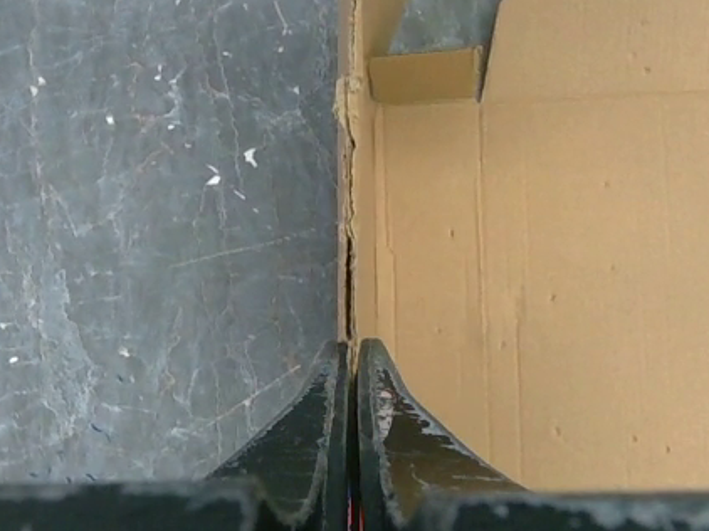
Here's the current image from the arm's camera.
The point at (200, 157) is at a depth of 38 cm.
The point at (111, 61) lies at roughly 39 cm from the camera.
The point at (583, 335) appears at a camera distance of 34 cm.
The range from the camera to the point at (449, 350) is 35 cm.
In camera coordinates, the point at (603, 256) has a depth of 34 cm.
